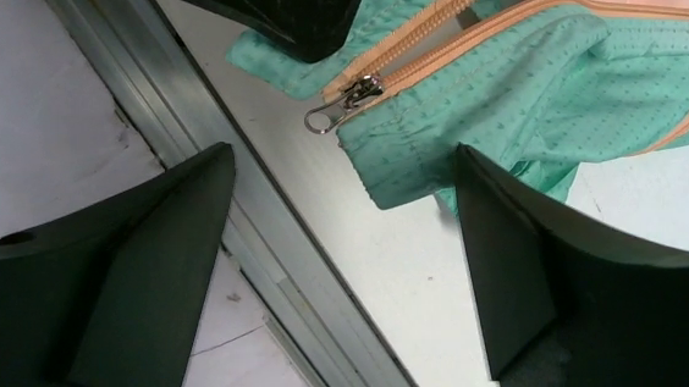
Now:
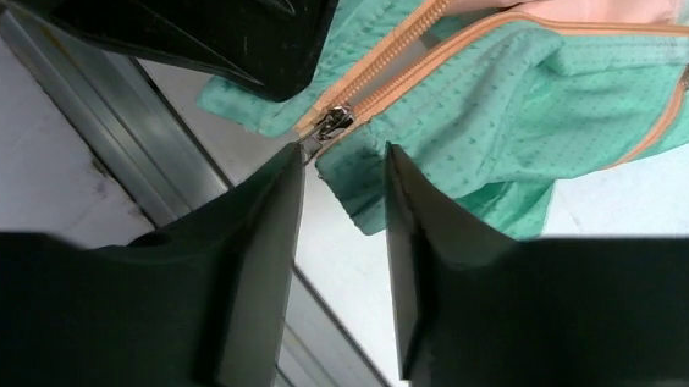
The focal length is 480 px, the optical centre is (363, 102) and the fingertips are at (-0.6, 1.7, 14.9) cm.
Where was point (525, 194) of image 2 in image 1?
[547, 174]
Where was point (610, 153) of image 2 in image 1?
[640, 139]
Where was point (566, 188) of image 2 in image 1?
[590, 172]
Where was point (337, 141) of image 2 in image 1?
[362, 111]
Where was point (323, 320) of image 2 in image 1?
[333, 286]
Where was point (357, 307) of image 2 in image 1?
[369, 276]
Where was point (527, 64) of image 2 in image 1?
[568, 55]
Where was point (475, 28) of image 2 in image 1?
[518, 10]
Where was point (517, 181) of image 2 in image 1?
[540, 160]
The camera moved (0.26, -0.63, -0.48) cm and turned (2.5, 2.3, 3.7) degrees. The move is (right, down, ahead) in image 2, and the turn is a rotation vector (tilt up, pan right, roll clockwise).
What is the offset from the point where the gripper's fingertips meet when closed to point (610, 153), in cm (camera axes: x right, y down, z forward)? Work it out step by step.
Match in image 1: (640, 139)
Lens distortion: small
Corrected for the turn = (640, 139) rotated by (-2.5, -2.3, -3.7) degrees = (618, 142)
Disparity in y = 142 - 153 = -11 px
Pixels from centre = 142 - 102 = 40 px
Depth = (focal length * move down - pixels from centre * move ahead) / disparity = (480 * (-0.63) - 40 * (-0.48)) / (-11) = (-302.4 - (-19.2)) / (-11) = -283.2 / (-11) = 25.7 cm
Right of the camera: about 13.4 cm
Down from the camera: about 2.7 cm
Offset = (right, down, depth) - fingertips = (13.4, 2.7, 25.7) - (-0.6, 1.7, 14.9) = (14.0, 1.0, 10.8) cm
Between the fingers? no
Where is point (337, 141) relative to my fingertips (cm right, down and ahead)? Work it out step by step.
Match in image 1: (362, 111)
Lens distortion: small
Corrected for the turn = (362, 111) rotated by (-2.5, -2.3, -3.7) degrees = (344, 133)
Disparity in y = 133 - 141 = -8 px, too small to triangulate
Depth by eye: about 14.9 cm
Right of the camera = (x - centre x) * depth / focal length = (337 - 363) * 14.9 / 480 = -0.8 cm
Down from the camera = (y - centre y) * depth / focal length = (141 - 102) * 14.9 / 480 = 1.2 cm
Offset = (right, down, depth) - fingertips = (-0.8, 1.2, 14.9) - (-0.6, 1.7, 14.9) = (-0.2, -0.5, 0.0) cm
Between the fingers? yes
